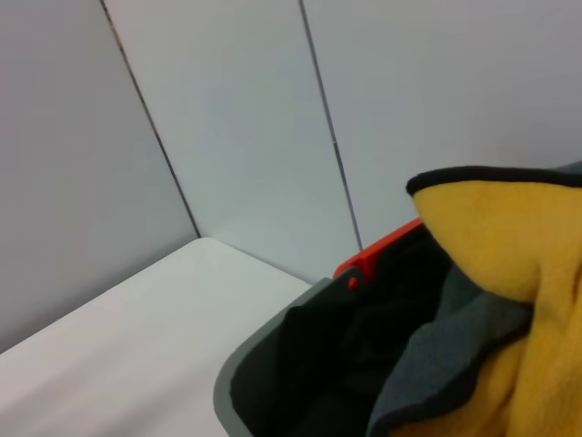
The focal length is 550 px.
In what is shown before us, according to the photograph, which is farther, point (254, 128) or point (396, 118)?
point (254, 128)

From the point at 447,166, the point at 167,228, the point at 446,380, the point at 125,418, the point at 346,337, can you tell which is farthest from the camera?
the point at 167,228

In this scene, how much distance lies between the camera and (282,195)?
65.0 centimetres

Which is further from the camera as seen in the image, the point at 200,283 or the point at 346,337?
the point at 200,283

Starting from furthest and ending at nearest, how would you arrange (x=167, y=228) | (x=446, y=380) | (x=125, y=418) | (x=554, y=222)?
(x=167, y=228) → (x=125, y=418) → (x=554, y=222) → (x=446, y=380)

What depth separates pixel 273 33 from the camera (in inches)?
19.80

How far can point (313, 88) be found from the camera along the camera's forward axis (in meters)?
0.500

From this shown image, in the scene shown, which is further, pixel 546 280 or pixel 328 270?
pixel 328 270

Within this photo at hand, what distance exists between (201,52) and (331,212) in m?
0.231

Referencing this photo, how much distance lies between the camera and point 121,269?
2.819 ft

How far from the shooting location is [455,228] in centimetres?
25.9

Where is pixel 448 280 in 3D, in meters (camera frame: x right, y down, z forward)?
(0.074, 0.030, 0.271)

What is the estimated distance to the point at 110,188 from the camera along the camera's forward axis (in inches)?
32.03

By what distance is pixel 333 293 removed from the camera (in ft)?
1.171

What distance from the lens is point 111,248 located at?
2.753 ft

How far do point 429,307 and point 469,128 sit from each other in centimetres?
16.2

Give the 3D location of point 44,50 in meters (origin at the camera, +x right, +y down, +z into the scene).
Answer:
(-0.323, -0.216, 0.709)

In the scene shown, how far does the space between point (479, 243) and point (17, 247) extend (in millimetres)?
684

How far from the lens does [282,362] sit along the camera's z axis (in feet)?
1.061

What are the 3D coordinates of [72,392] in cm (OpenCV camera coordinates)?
(-25.7, 19.8, 63.7)

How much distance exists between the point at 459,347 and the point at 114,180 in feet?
2.293

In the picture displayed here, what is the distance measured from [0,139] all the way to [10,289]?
205mm

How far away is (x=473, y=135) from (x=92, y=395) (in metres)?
0.497
